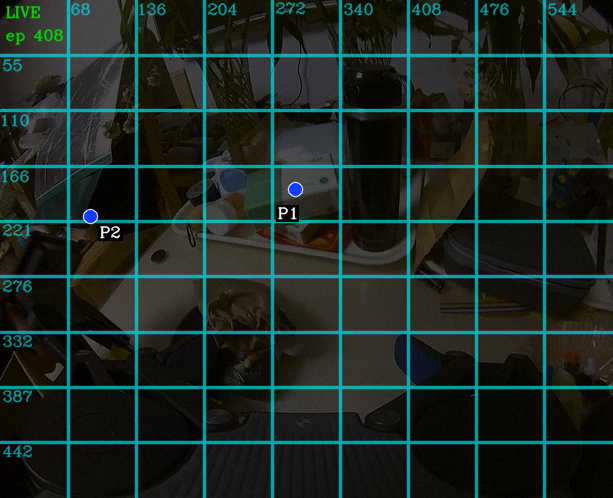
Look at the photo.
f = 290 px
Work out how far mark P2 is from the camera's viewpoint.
0.60 m
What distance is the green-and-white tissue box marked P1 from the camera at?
0.37 m
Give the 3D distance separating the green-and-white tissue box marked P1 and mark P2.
0.59 m
